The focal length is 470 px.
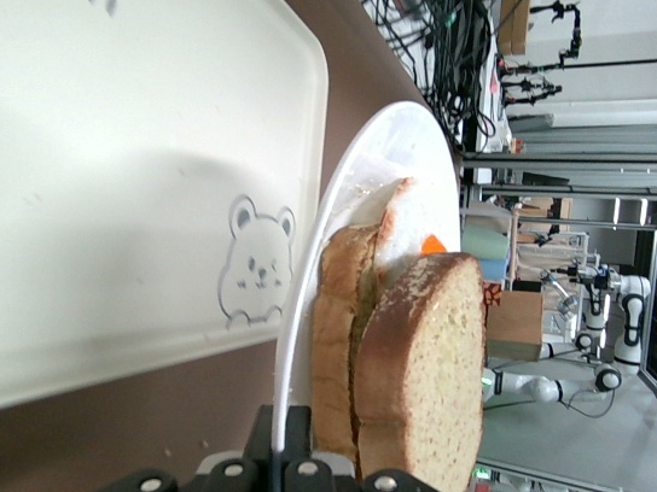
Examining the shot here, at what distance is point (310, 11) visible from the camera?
0.434m

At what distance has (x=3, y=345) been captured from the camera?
0.188 metres

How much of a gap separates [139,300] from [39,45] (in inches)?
5.27

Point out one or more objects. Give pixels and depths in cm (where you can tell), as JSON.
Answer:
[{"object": "tray", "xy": [103, 179], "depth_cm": 23.2}, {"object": "plate", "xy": [302, 322]}]

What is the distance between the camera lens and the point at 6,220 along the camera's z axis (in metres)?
0.188

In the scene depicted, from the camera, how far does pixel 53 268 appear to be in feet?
0.685

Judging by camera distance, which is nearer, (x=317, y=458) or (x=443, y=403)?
(x=317, y=458)

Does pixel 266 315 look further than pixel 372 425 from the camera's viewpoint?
Yes

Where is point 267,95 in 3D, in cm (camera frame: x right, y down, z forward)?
(-4.8, -11.8, 36.9)

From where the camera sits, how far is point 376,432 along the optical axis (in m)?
0.152

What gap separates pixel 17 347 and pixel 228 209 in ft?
0.546

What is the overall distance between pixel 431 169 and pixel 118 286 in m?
0.175

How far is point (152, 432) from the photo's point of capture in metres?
0.277

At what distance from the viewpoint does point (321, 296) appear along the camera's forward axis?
0.180 m

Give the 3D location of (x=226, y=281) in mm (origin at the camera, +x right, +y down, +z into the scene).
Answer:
(-74, 26, 335)

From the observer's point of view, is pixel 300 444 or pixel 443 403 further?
pixel 443 403

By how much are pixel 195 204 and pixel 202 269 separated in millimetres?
44

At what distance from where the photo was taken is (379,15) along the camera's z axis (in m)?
0.618
